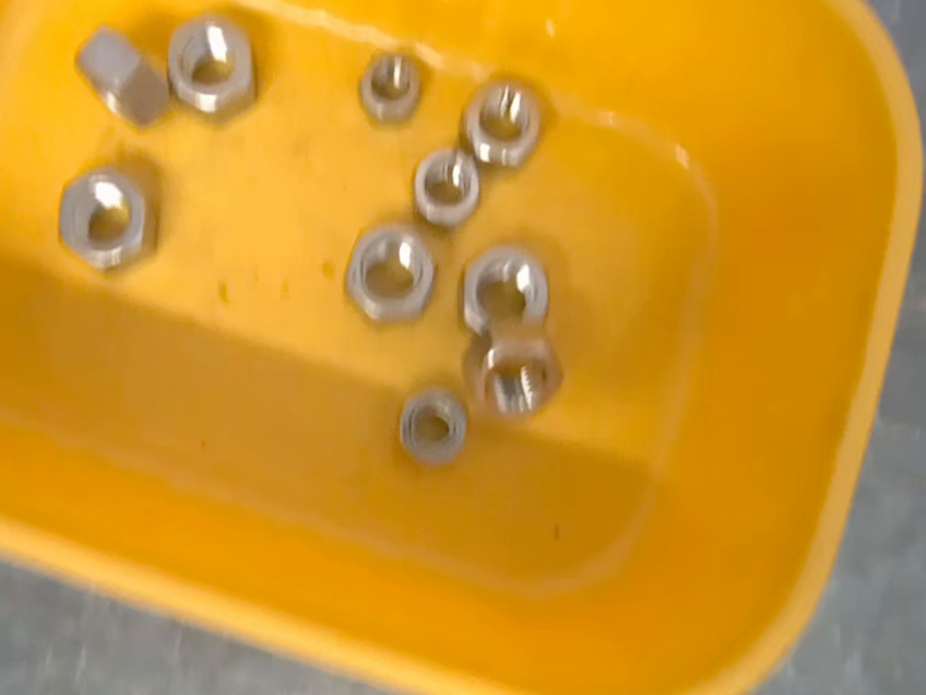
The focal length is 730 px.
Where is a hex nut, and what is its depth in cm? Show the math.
Location: (109, 227)
Edges: (89, 172), (121, 267)
Size in the image = √((121 − 89)² + (267 − 172)²) = 100 px
Real size ≈ 2.6 cm
Depth = focal length × real size / size in the image = 730 × 2.6 / 100 = 19.0 cm
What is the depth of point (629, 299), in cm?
21.2
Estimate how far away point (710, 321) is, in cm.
21.1
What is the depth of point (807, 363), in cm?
17.3
